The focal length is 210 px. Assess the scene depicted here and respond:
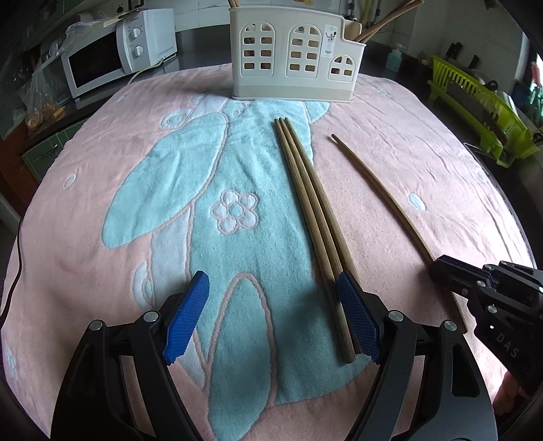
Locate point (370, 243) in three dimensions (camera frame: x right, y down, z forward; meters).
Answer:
(0.073, 0.018, 0.145)

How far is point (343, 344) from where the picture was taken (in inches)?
4.11

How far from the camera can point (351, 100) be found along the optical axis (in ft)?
0.950

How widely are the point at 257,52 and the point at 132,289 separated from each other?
295 millimetres

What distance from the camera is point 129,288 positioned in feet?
0.371

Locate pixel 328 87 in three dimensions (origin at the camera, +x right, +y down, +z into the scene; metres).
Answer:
(0.083, -0.199, 0.262)

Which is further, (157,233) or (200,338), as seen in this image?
(157,233)

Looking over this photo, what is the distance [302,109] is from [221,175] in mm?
162

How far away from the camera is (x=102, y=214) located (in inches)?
5.67

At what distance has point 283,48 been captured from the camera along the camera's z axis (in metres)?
0.207

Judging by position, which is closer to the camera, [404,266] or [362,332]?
[362,332]

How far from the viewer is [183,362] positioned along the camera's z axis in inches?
3.67

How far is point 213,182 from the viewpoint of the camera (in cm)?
17.1

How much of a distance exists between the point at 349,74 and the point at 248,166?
23.0 cm

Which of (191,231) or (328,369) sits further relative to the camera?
(191,231)

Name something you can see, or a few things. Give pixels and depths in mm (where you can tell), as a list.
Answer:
- white microwave (112, 64)
- cream holder (292, 58): 220 mm
- green rack (459, 75)

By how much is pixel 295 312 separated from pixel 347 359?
45 millimetres

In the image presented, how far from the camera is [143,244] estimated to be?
13.3 centimetres
